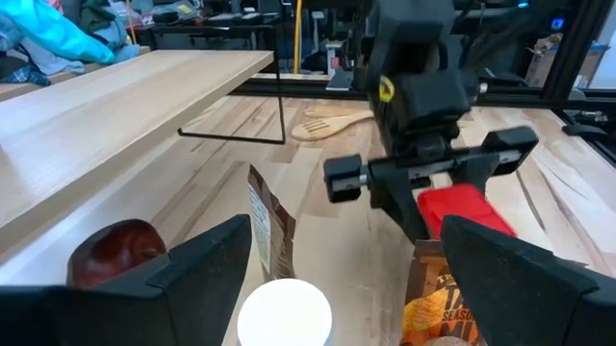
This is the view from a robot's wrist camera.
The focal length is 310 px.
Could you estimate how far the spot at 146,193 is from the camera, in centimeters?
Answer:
The camera is 42cm from the spot at 146,193.
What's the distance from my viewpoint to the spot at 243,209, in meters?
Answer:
The depth is 0.38m.
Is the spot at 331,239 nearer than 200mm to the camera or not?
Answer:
nope
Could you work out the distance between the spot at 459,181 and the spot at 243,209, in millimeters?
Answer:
Approximately 243mm.
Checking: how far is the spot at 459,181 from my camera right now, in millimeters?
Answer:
The depth is 264mm.
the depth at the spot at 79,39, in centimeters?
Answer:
Close to 105cm.
